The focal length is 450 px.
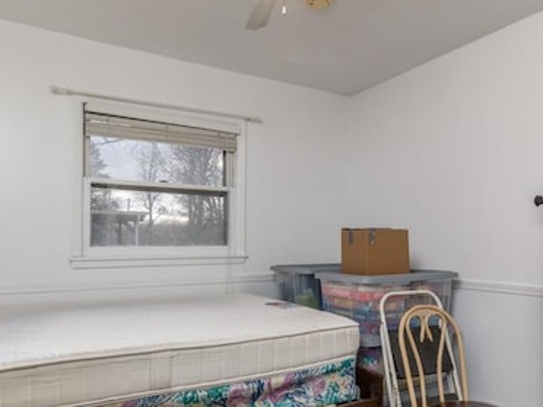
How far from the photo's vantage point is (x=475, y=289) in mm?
2607

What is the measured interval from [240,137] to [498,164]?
177cm

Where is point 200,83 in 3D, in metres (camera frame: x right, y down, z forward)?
(-0.48, -0.82, 3.28)

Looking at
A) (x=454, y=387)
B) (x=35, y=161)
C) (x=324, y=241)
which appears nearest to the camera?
(x=454, y=387)

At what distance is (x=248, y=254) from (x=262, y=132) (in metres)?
0.93

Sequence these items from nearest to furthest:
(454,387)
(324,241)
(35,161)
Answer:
1. (454,387)
2. (35,161)
3. (324,241)

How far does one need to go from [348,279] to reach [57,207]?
5.81 feet

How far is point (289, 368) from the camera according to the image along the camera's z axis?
1.84 m

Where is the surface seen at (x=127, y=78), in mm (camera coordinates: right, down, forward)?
(-898, -787, 3051)

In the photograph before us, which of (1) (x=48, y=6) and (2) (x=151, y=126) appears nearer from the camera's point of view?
(1) (x=48, y=6)

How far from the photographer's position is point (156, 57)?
10.3ft

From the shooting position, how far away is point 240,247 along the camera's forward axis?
3314mm

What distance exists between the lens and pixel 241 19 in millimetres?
2613

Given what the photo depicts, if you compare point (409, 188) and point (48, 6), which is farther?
point (409, 188)

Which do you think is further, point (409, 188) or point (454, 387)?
point (409, 188)

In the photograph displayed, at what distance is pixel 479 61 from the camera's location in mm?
2696

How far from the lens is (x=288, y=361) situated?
1.84 m

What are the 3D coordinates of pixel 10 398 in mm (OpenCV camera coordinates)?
(-775, 590, 1392)

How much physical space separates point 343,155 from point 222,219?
3.87 feet

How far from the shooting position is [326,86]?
3.64 m

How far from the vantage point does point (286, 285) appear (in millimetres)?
3200

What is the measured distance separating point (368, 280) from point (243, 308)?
700 millimetres

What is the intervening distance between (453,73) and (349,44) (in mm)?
690
